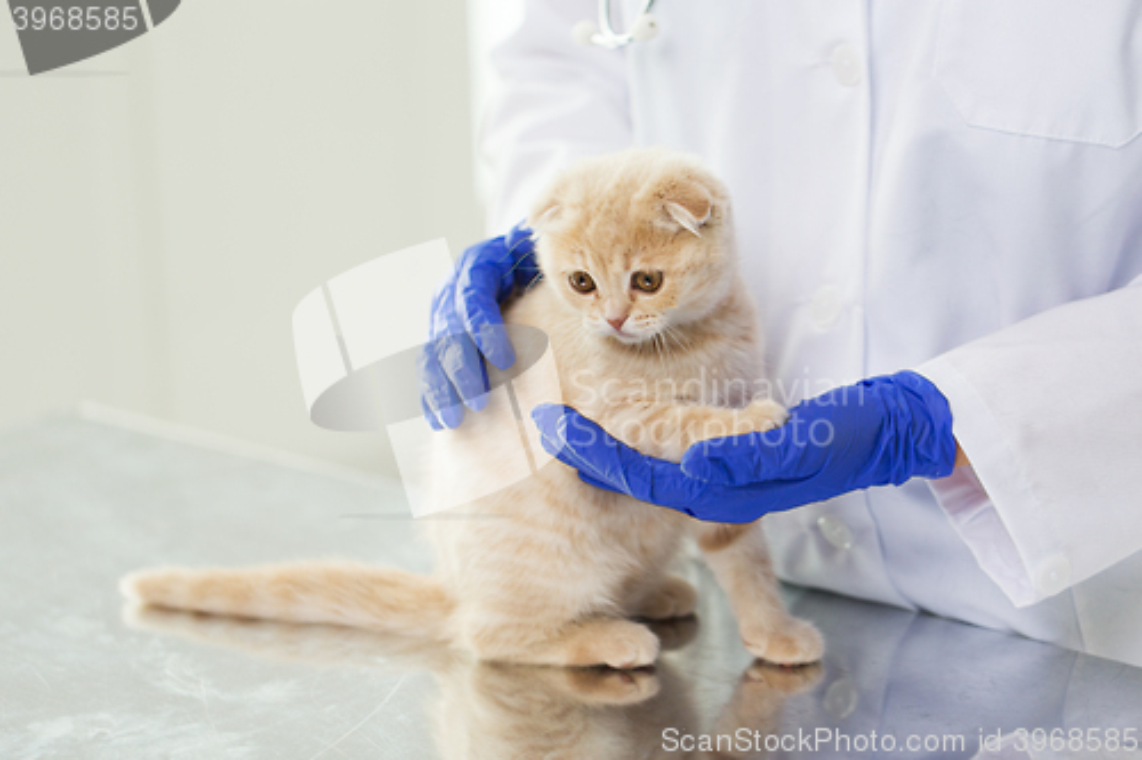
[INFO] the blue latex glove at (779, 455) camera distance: 74.0 centimetres.
